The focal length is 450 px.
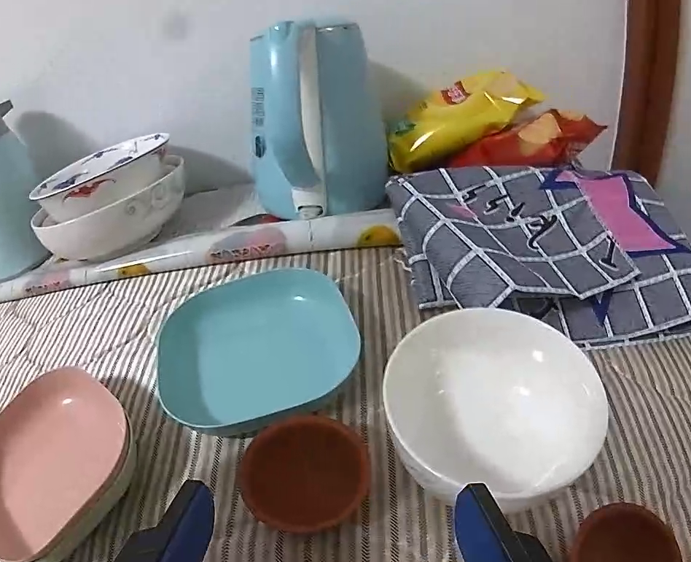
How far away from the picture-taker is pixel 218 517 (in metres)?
0.23

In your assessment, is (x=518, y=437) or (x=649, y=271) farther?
(x=649, y=271)

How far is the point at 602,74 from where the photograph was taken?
19.58 inches

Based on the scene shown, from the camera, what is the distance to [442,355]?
25.7 centimetres

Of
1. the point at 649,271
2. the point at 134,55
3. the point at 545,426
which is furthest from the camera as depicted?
the point at 134,55

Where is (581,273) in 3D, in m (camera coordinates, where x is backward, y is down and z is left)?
(-0.323, -0.014, -0.186)

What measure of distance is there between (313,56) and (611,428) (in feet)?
1.24

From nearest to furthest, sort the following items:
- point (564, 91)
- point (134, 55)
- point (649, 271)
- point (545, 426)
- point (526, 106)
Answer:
point (545, 426), point (649, 271), point (526, 106), point (134, 55), point (564, 91)

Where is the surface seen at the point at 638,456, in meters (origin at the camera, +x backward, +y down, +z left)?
(-0.230, 0.103, -0.192)

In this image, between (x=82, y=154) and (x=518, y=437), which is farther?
(x=82, y=154)

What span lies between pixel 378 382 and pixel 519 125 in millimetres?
304

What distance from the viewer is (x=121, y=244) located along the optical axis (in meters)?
0.43

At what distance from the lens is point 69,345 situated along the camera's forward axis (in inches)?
14.54

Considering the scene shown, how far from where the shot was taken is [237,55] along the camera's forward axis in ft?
1.62

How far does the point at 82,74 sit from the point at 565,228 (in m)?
0.59

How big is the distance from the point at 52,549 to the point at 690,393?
0.45 metres

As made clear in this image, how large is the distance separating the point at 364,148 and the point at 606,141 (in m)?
0.39

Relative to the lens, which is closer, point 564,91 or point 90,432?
point 90,432

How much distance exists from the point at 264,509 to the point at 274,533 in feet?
0.08

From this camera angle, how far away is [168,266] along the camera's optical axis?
0.42 m

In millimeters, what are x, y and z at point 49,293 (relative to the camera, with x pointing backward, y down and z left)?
(-443, -2, 343)

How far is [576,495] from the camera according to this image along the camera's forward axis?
217mm

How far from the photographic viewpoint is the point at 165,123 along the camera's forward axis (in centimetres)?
53.6
